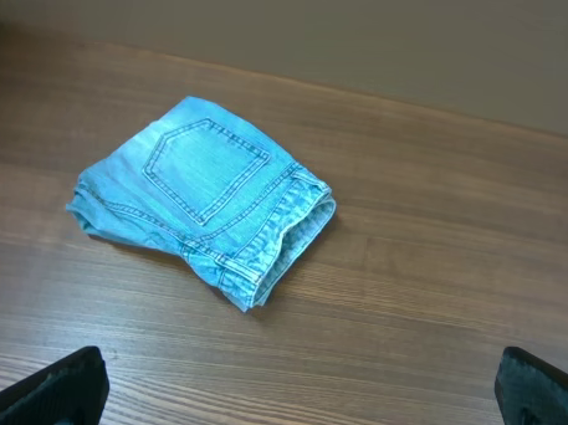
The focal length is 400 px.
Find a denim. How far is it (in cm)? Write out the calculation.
Location: (200, 193)
Edges: (124, 144), (287, 269)
Apparent size = sqrt((287 - 124)^2 + (269 - 144)^2) = 205 px
Actual size ≈ 26.5 cm
Distance from the camera = focal length * actual size / apparent size = 400 * 26.5 / 205 = 51.7 cm
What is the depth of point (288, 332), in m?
0.457
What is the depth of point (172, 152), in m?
0.518
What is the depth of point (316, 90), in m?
0.667
